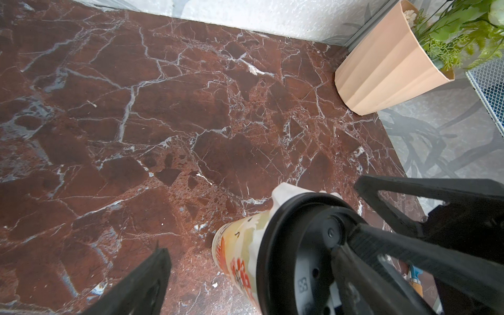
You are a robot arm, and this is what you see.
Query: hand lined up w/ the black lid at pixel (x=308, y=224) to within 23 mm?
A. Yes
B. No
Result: B
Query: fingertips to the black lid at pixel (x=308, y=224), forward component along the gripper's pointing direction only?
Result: 0.9 cm.
